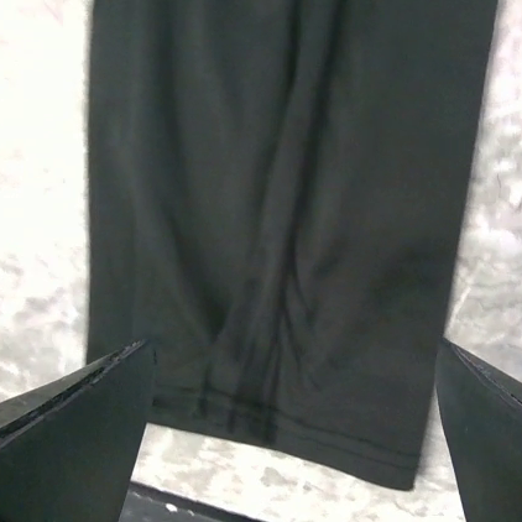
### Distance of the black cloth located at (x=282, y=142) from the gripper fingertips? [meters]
~0.135 m.

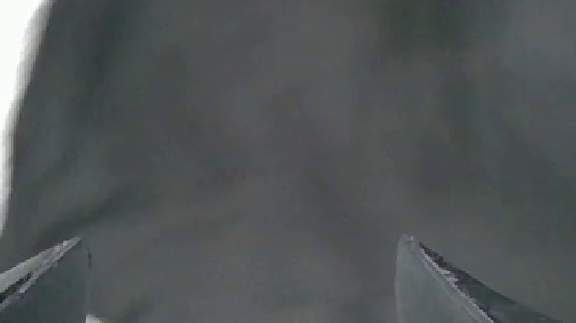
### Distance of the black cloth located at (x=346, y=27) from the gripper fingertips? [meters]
~0.189 m.

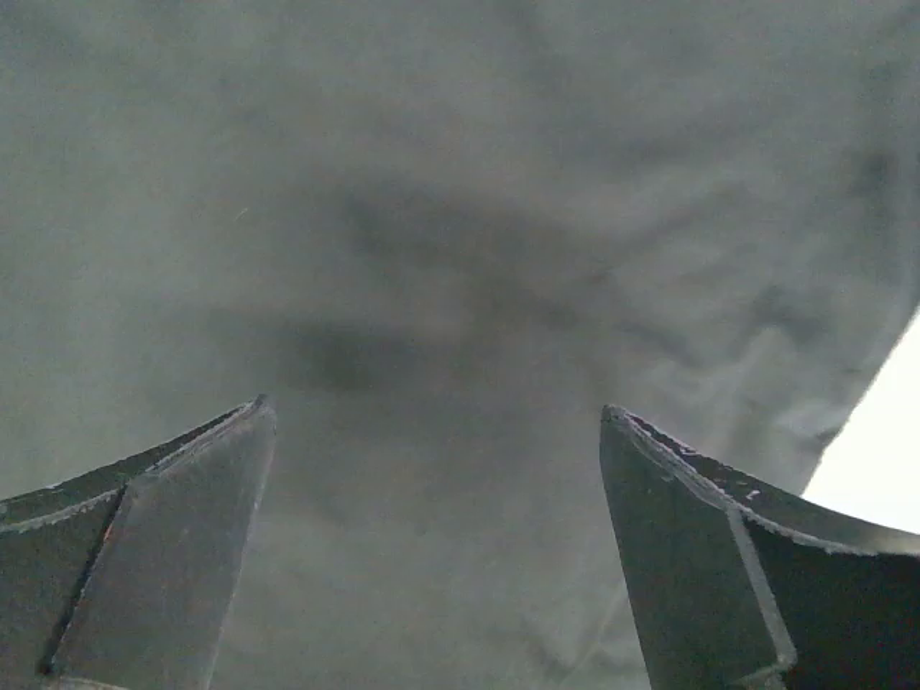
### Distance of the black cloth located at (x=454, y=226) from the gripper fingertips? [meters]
~0.096 m.

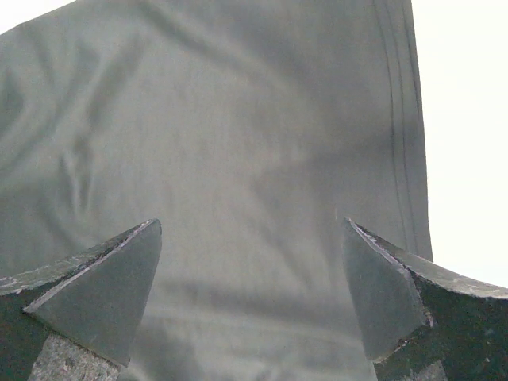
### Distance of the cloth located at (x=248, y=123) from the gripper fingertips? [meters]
~0.100 m.

